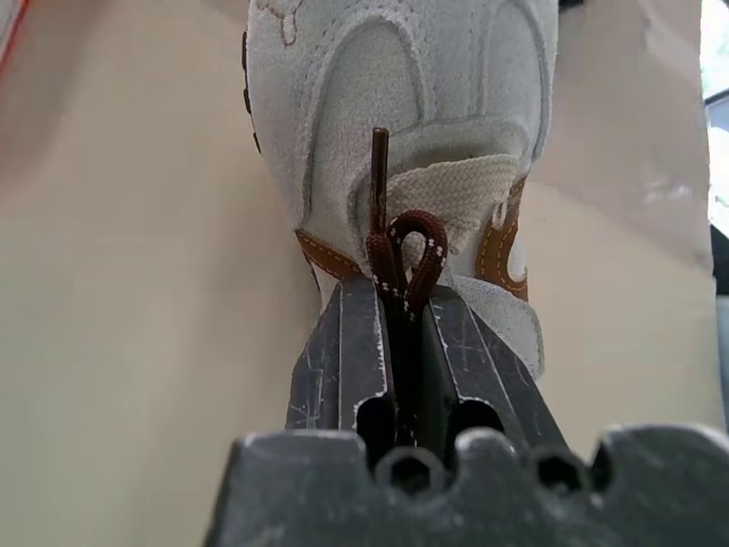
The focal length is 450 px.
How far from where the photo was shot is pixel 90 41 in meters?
0.173

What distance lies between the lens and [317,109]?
3.68 inches

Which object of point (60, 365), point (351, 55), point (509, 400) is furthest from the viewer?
point (60, 365)

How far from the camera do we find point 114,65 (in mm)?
176

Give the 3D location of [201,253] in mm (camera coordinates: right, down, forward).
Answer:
(-63, -8, 179)

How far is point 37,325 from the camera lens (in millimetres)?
152

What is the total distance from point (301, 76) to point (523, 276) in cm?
8.1

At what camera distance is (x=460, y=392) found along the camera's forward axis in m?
0.062

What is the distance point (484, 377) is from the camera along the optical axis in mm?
64

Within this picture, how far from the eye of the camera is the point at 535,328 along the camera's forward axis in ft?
0.417

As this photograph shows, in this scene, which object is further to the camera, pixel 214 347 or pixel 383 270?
pixel 214 347

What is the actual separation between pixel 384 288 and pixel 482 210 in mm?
29

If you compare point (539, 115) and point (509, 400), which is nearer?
point (509, 400)

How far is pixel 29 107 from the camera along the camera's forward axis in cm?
16.0

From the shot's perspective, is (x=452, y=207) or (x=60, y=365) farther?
(x=60, y=365)

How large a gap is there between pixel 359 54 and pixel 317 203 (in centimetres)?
3.2

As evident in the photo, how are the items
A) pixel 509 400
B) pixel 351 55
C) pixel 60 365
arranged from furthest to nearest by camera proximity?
1. pixel 60 365
2. pixel 351 55
3. pixel 509 400

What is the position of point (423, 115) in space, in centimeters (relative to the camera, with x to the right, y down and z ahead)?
(1.4, -3.3, 9.4)

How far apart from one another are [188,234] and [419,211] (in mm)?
125

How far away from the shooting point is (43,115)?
0.532 feet

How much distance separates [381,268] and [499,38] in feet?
0.184

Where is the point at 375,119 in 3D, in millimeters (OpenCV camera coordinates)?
(3, -32, 94)

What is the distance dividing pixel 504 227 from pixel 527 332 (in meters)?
0.033
